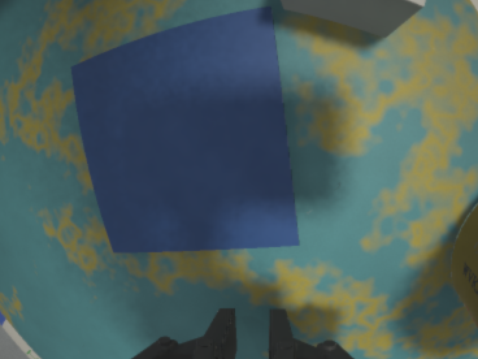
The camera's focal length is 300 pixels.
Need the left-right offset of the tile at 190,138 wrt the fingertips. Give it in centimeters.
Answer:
Probably 2.1 centimeters to the left.
